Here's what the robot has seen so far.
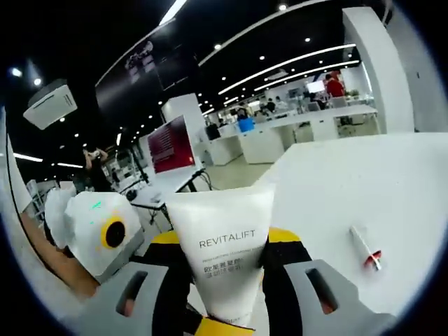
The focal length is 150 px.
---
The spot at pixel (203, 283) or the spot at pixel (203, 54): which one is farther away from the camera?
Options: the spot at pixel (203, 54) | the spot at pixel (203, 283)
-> the spot at pixel (203, 54)
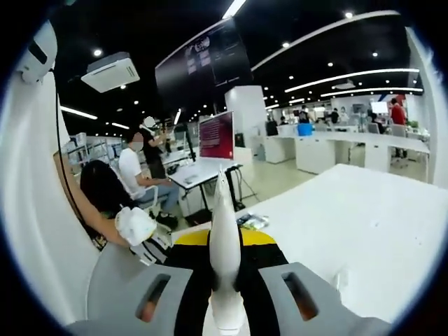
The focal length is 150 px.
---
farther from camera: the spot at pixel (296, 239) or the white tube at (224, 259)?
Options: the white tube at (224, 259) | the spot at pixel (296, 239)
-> the spot at pixel (296, 239)
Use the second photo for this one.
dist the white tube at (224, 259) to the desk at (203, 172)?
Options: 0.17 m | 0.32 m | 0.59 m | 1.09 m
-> 0.59 m
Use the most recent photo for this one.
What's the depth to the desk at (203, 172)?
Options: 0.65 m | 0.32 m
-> 0.65 m
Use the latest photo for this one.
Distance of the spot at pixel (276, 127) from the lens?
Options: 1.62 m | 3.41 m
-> 3.41 m
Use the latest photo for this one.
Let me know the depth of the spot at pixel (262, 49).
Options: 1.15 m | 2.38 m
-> 2.38 m
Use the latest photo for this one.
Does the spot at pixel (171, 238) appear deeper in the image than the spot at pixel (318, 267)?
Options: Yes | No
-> Yes
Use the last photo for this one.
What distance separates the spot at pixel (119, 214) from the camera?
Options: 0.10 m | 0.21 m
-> 0.21 m
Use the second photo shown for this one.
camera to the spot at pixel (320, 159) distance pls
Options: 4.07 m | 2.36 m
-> 2.36 m
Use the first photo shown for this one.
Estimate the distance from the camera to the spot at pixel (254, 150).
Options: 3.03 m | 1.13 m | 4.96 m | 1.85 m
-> 3.03 m
